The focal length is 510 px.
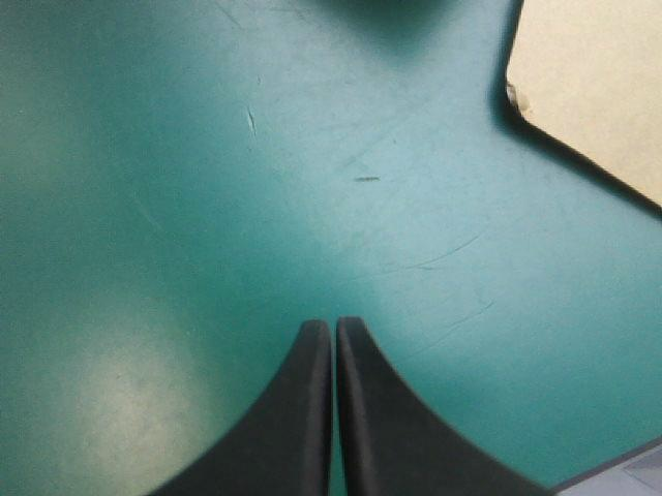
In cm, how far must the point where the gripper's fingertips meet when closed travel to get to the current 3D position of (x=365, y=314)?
7.5

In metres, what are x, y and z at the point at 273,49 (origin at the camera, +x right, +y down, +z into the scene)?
(-0.022, -0.070, 0.207)

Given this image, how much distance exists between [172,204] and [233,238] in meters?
0.028

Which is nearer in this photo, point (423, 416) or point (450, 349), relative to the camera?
point (423, 416)

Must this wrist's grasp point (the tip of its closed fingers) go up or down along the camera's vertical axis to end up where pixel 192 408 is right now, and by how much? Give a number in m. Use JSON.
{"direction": "down", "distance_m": 0.038}

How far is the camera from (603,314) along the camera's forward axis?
19.2 cm

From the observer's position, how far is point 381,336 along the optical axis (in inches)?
7.60

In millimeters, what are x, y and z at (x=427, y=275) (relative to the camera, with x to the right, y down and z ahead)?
(38, 20, 195)

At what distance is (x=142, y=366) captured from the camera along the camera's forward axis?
194mm

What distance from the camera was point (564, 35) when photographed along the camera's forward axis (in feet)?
0.666

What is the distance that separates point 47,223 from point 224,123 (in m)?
0.079

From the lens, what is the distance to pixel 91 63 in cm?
20.8

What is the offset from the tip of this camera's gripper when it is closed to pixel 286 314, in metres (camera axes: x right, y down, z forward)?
(-0.017, 0.004, 0.075)

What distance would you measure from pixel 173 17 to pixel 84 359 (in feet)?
0.457

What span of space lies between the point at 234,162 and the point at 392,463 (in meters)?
0.155

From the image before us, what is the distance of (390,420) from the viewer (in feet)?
0.248

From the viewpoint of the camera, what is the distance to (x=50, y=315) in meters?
0.197

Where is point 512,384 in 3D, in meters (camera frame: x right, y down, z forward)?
(0.068, 0.060, 0.190)

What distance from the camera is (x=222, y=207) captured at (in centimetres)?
20.0

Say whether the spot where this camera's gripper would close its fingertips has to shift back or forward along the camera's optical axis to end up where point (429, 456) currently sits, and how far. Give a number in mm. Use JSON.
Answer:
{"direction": "back", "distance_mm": 54}

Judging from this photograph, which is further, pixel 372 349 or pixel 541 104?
pixel 541 104

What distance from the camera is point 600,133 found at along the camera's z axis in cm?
19.8

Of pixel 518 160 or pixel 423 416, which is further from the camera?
pixel 518 160

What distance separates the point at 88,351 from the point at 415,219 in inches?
5.28

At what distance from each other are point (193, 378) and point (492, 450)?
113 millimetres
